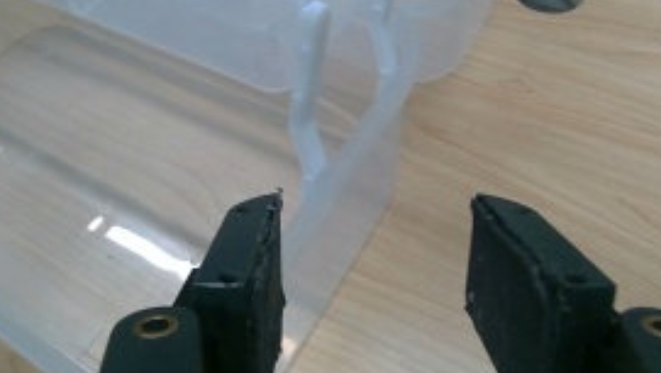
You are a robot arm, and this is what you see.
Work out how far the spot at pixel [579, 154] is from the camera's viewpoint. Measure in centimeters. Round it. 30 cm from the camera.
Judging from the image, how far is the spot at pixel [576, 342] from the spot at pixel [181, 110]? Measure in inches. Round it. About 12 in, straight-line.
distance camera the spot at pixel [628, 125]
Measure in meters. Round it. Around 0.31 m.
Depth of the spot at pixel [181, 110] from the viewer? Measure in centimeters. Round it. I'd say 35 cm.
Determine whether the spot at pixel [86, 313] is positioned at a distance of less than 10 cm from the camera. No
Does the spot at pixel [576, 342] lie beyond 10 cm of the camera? No
